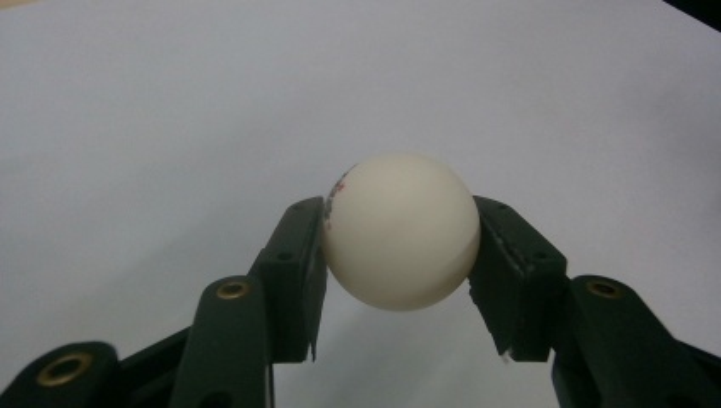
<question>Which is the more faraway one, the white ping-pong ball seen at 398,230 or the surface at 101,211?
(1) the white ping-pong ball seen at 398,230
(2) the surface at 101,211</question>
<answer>2</answer>
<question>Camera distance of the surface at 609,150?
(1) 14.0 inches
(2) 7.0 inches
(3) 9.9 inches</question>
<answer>3</answer>
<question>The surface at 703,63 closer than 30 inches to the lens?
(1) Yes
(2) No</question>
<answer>1</answer>
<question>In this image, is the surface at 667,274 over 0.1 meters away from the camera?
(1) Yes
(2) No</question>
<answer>1</answer>
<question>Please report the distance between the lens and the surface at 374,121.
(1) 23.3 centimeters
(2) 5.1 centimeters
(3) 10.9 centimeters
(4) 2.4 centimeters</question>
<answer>1</answer>
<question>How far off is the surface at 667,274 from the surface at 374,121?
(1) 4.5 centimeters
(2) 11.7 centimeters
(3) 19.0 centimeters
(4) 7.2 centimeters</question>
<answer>3</answer>
